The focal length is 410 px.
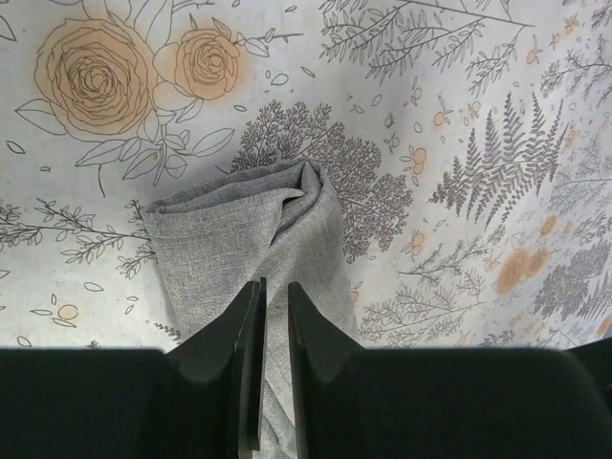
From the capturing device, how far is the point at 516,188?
331 mm

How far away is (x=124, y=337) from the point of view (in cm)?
18.1

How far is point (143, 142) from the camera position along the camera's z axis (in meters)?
0.155

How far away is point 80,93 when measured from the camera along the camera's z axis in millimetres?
137

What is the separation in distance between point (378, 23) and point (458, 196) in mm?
137

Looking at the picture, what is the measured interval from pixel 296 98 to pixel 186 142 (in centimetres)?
5.5

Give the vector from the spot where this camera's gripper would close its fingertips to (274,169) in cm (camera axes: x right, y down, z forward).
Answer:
(-0.3, -4.8, 4.4)

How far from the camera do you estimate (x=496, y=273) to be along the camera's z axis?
14.39 inches

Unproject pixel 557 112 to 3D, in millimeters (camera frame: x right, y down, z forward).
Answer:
(190, -89, 322)

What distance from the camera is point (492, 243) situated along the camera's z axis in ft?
1.120

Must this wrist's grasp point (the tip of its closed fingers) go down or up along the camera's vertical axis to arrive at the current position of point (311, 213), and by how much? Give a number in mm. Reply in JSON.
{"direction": "up", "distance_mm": 28}

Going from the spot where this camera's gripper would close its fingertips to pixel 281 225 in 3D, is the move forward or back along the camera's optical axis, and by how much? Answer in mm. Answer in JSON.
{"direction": "forward", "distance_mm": 34}

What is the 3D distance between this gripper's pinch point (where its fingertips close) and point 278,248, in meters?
0.039

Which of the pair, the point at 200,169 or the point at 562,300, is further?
the point at 562,300

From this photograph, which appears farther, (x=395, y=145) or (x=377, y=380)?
(x=395, y=145)

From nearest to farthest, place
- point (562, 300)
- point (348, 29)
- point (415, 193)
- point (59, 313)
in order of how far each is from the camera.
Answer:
1. point (59, 313)
2. point (348, 29)
3. point (415, 193)
4. point (562, 300)

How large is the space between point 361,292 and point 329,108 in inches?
4.80

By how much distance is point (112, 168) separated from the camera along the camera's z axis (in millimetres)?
152

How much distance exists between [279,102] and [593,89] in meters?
0.293

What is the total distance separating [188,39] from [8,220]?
9.2cm

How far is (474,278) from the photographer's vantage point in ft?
1.139

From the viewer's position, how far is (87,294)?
164 mm

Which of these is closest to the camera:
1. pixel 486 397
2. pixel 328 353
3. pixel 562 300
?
pixel 486 397

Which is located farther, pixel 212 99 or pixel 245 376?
pixel 212 99

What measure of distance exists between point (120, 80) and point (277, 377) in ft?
0.541

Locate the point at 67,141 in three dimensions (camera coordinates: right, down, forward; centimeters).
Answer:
(-8.4, -3.1, 14.0)

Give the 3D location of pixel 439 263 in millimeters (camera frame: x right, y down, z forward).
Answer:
(97, 25, 307)
